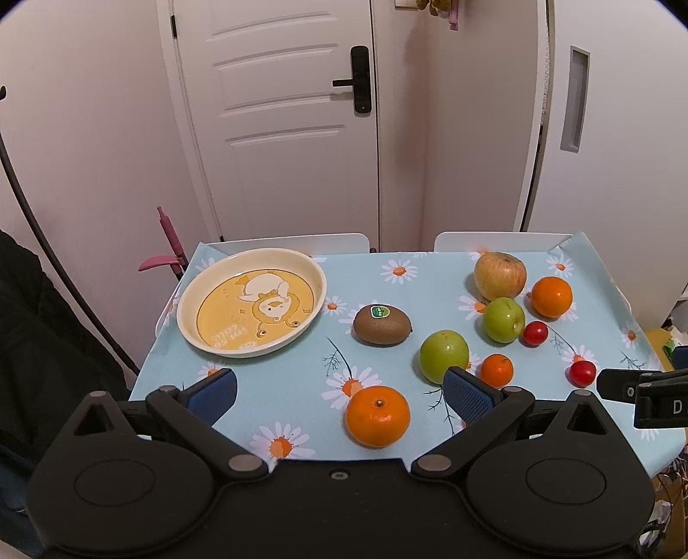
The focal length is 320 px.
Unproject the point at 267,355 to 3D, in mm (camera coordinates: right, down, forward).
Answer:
(-86, 68, 366)

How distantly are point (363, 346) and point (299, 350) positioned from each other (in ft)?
0.246

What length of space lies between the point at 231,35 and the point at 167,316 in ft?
3.757

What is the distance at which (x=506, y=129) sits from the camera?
19.55 inches

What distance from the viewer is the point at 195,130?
1.120 metres

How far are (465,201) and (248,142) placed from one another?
2.931ft

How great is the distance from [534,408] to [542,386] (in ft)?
0.916

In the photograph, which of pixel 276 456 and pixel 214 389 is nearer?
pixel 214 389

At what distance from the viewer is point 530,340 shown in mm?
334

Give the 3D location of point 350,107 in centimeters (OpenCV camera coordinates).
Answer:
(3.8, -73.1, 108.1)

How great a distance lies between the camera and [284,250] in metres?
0.466

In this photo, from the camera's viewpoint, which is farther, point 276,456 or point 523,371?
point 523,371

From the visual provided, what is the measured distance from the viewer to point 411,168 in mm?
1243

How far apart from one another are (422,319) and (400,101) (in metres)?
1.029

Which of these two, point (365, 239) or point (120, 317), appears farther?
point (120, 317)

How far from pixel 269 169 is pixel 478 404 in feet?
4.386

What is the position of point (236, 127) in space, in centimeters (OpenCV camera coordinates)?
(-42.5, -69.4, 112.7)

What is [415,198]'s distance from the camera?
52.77 inches

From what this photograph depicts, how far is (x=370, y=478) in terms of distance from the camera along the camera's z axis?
2.24 inches

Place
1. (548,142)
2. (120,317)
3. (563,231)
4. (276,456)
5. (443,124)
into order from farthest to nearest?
(443,124)
(120,317)
(563,231)
(548,142)
(276,456)

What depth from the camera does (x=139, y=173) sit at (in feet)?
2.915

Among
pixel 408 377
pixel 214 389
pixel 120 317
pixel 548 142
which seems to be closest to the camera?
pixel 214 389

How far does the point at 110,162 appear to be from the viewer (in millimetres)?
729
